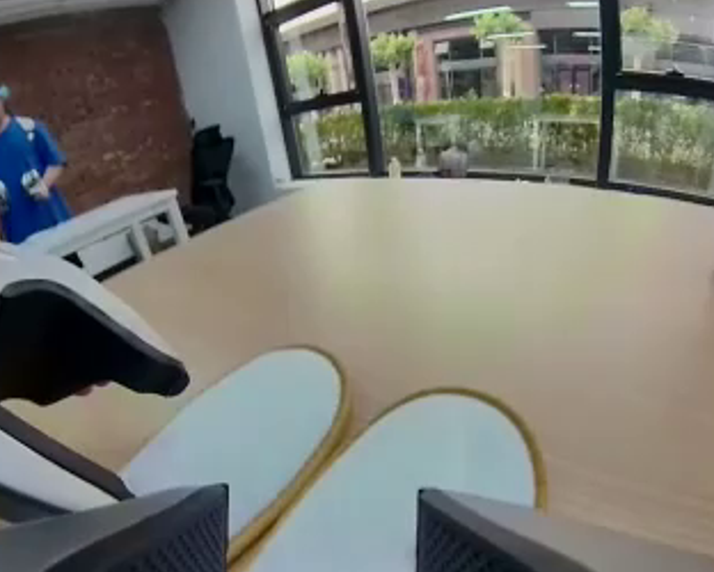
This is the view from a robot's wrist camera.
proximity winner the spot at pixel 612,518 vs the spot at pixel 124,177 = the spot at pixel 612,518
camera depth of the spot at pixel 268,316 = 0.315 meters
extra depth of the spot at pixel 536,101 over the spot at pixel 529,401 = 1.774 meters
